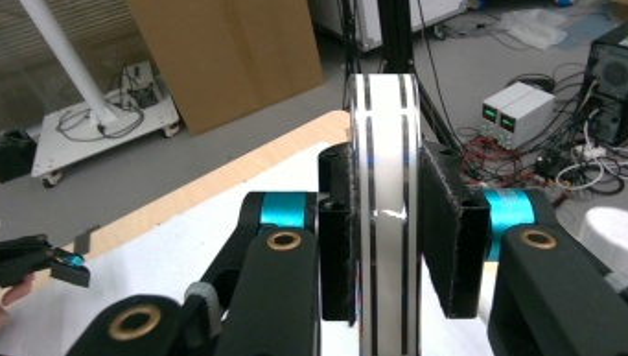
what depth is the surface at (511, 98) at
1) 4.7 feet 2) 8.1 feet 3) 13.9 feet
1
what depth is the white round cap @ (625, 238) at
1) 0.2 feet 2) 0.3 feet
2
please estimate depth for the surface at (83, 28)
1) 10.1 feet 2) 6.7 feet
2
Given 7 feet, is the surface at (590, 181) nearer the camera than that?
1) No 2) Yes
2
Taking depth into account, what's the distance between the surface at (78, 200) and the white round cap @ (625, 238)?
1) 10.9 feet 2) 18.3 feet 3) 6.5 feet
3
